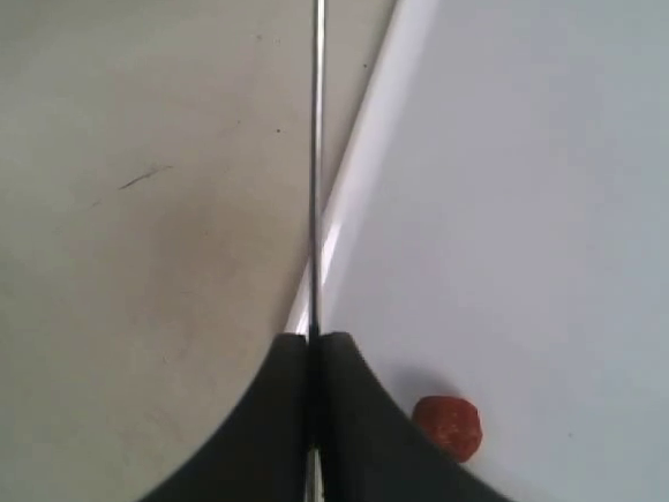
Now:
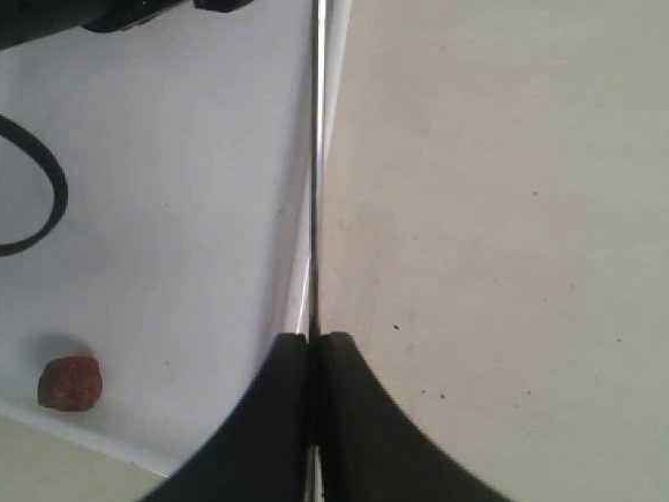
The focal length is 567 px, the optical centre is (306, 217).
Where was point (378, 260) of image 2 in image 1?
out of view
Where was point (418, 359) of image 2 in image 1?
out of view
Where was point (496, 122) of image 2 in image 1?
out of view
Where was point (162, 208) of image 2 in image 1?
[581, 249]
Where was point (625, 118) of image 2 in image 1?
out of view
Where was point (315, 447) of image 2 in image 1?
on the gripper
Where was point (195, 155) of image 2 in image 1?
[638, 193]
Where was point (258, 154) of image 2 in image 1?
out of view
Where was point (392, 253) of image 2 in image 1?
out of view
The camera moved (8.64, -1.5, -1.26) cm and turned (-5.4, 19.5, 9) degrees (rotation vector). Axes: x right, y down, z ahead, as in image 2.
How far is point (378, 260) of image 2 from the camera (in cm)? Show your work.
In image 1: out of view, so can't triangulate
Depth: about 20.7 cm
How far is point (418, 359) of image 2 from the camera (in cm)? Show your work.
In image 1: out of view, so can't triangulate
Depth: about 19.9 cm
